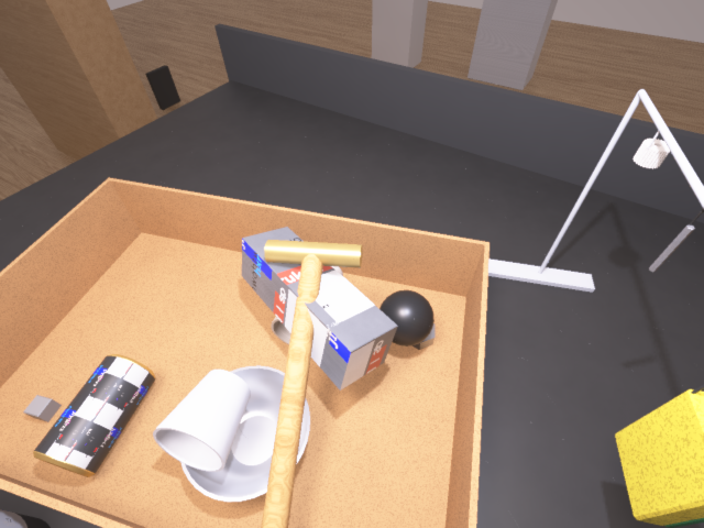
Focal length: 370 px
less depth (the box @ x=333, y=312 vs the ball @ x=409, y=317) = box
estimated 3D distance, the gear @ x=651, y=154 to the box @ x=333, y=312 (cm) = 34
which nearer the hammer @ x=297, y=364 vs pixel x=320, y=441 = hammer @ x=297, y=364
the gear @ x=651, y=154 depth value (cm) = 35
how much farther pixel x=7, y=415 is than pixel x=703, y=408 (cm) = 23
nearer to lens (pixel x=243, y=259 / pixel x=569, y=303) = pixel x=243, y=259
